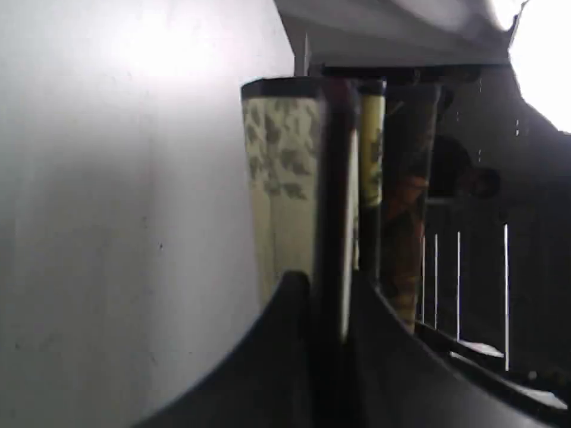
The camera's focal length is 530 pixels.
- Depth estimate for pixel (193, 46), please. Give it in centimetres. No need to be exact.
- I'd say 30 centimetres.
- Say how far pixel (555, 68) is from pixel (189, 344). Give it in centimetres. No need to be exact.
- My estimate is 251 centimetres.
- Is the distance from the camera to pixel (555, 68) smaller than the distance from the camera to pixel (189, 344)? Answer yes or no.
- No.
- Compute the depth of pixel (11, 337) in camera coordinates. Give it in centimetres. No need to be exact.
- Estimated at 16 centimetres.
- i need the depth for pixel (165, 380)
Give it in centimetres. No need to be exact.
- Approximately 28 centimetres.
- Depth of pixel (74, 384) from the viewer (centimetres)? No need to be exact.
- The camera is 19 centimetres from pixel (74, 384).
